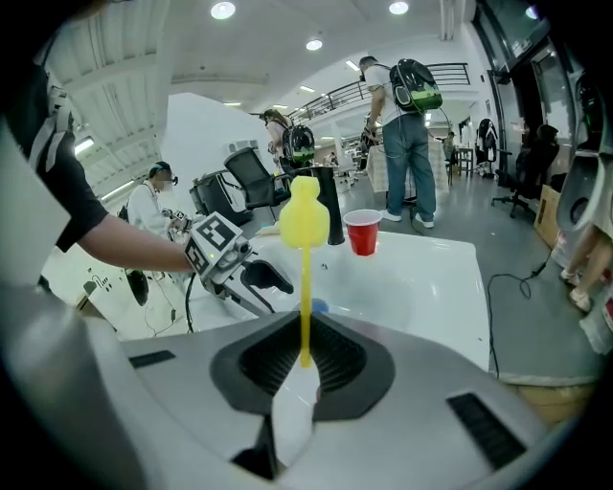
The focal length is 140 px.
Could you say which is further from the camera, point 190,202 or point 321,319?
point 190,202

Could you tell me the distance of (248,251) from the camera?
0.849 feet

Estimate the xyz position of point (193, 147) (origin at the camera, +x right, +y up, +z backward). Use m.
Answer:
(-2.404, 2.020, -2.316)

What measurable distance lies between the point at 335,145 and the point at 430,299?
18.042 ft

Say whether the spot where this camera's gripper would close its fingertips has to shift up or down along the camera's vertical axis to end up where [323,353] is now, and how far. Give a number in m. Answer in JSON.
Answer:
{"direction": "down", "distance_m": 0.024}

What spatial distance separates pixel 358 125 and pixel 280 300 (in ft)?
19.605

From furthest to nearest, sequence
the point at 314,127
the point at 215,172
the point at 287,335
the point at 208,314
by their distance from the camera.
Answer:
the point at 314,127 > the point at 215,172 > the point at 208,314 > the point at 287,335

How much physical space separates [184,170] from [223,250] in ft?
11.268

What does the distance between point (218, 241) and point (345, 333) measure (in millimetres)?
218

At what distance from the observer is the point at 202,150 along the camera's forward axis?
2.494 m

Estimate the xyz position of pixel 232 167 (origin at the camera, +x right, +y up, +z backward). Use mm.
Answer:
(-780, 783, -1341)

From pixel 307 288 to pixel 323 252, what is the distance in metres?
0.237

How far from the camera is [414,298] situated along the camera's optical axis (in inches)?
6.91

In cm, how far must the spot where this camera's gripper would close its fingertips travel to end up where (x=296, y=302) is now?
16.4

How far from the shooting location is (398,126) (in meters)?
0.779

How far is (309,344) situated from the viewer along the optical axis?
0.327ft

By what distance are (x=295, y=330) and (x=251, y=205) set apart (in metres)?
1.688

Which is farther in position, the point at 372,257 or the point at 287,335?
the point at 372,257

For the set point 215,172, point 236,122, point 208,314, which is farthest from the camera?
point 236,122

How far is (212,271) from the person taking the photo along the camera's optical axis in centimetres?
20.5

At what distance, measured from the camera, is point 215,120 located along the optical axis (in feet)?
8.359

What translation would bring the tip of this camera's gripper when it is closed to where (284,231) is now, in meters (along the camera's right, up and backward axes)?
(-0.010, 0.061, -0.007)

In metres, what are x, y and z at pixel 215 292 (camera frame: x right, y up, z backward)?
(-0.150, -0.084, -0.210)

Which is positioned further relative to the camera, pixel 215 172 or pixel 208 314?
pixel 215 172

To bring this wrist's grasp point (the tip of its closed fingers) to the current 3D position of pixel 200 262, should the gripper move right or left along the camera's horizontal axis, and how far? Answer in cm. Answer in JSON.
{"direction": "left", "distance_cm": 15.5}

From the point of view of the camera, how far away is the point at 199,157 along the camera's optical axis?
2.472m

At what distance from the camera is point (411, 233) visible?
3.707ft
